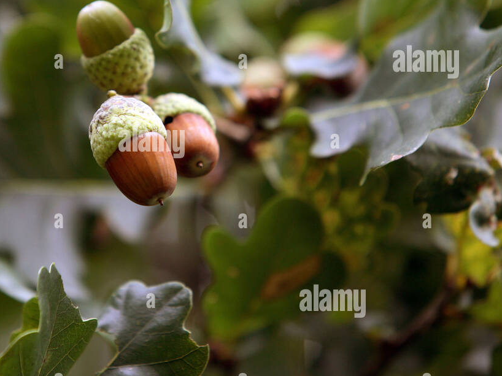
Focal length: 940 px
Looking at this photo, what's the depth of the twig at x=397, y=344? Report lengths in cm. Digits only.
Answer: 25.4
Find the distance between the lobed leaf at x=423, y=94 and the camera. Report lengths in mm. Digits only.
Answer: 217
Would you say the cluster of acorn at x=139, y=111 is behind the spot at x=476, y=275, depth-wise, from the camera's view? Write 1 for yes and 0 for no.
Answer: 0
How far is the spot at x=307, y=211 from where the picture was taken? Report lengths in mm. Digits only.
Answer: 243
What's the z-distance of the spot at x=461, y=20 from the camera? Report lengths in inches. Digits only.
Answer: 8.6
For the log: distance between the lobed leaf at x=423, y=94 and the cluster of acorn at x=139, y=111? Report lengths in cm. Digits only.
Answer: 6.9
